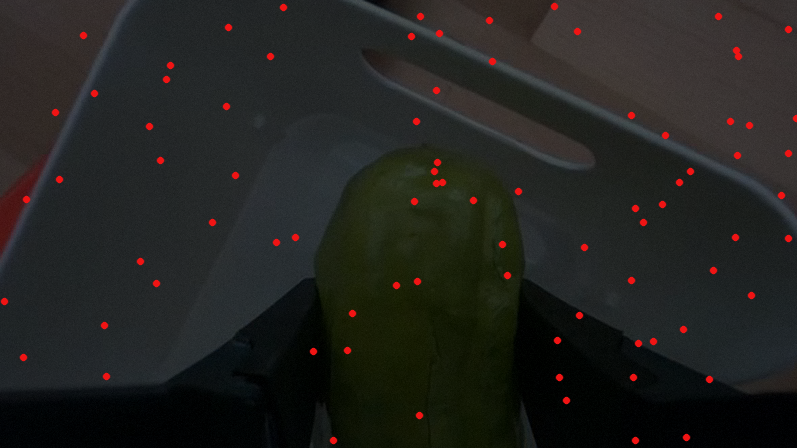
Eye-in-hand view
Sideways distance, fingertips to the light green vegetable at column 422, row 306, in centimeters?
0.4 to the left
